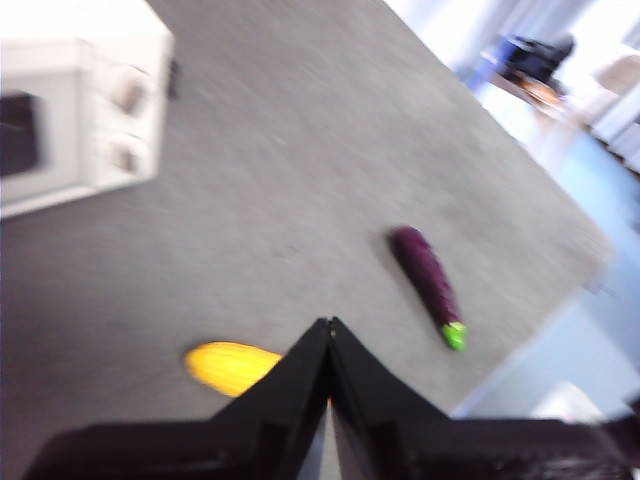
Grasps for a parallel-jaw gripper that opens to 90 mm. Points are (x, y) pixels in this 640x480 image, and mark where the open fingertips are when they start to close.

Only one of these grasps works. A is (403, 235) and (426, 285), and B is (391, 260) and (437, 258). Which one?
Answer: B

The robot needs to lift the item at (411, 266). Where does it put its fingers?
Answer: [[406, 294], [453, 289]]

